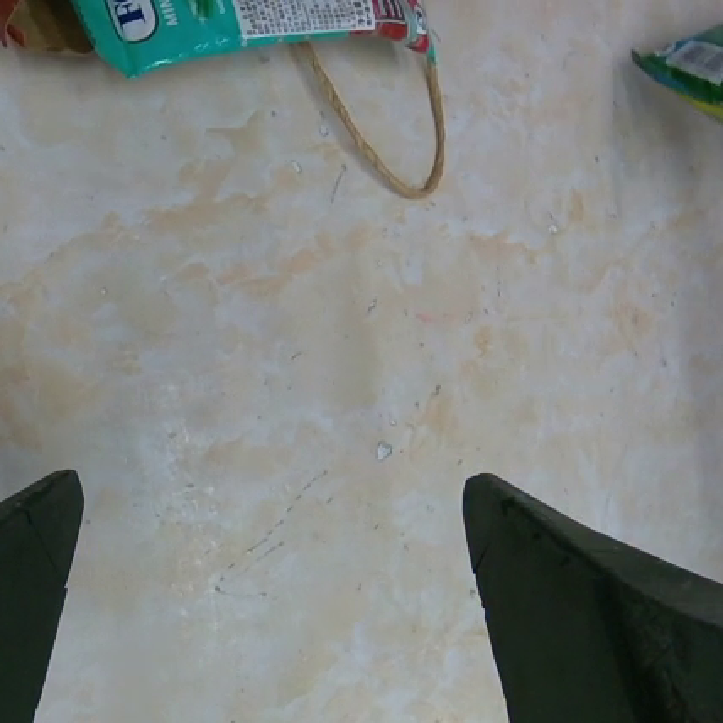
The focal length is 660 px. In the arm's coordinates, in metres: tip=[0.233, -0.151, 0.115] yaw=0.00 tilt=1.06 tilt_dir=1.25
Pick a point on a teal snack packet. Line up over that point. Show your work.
Teal snack packet: at (142, 34)
Spot straight below the gripper: (136, 484)
Offset right in the image ≈ -0.012 m
Offset up in the image ≈ 0.148 m
Image right, in the arm's axes = (cos(yaw), sin(yaw)) = (cos(0.00), sin(0.00)) = (1.000, 0.000)
Image up, in the arm's axes = (-sin(yaw), cos(yaw)) = (0.000, 1.000)
Move = offset right × image right + offset up × image up = -0.012 × (1.000, 0.000) + 0.148 × (0.000, 1.000) = (-0.012, 0.148) m
Goal = tip + move = (0.233, -0.151) + (-0.012, 0.148) = (0.221, -0.003) m
Distance to move = √((-0.012)² + 0.148²) = 0.148 m
Lined up to begin with (within 0.02 m)? 0.148 ≥ 0.02, so no
